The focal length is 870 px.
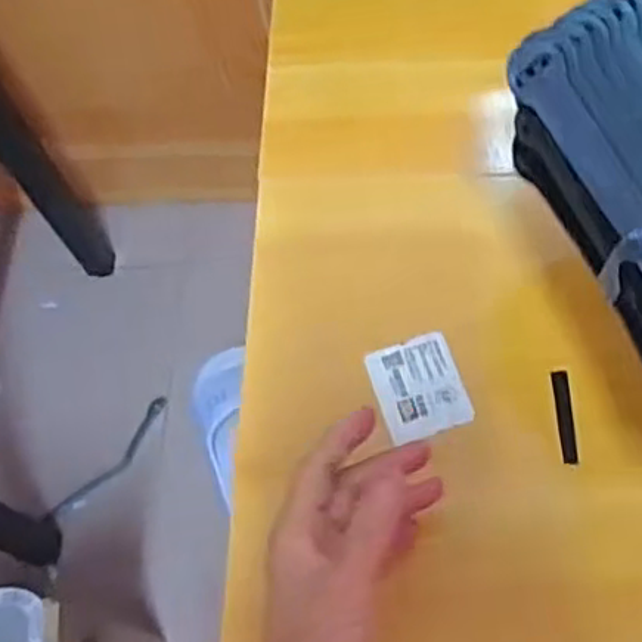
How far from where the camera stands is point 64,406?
3.747ft

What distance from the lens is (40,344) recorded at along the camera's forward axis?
1137 millimetres

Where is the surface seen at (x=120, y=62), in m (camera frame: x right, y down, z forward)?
(-0.221, -0.295, 1.002)

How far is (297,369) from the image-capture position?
0.521m

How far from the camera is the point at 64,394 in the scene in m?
1.145

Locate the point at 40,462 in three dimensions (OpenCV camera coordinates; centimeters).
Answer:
(-32.6, 16.5, 111.4)

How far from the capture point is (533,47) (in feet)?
1.181

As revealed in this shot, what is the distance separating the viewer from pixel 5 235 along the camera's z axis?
1.232 m

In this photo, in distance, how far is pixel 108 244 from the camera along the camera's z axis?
1.169m

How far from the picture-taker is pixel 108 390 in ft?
3.841

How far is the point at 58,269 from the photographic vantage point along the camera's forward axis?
1156mm

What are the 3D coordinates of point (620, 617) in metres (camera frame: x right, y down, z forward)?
(0.177, 0.172, 0.503)
